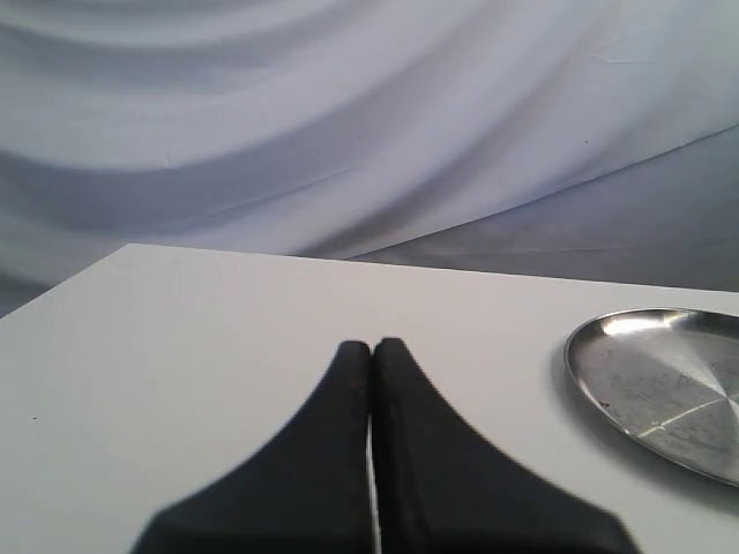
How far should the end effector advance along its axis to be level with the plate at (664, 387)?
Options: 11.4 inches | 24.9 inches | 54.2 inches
11.4 inches
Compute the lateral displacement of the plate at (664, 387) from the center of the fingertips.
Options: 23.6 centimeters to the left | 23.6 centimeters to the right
23.6 centimeters to the right
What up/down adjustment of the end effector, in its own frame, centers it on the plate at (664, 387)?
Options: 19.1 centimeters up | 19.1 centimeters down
19.1 centimeters down
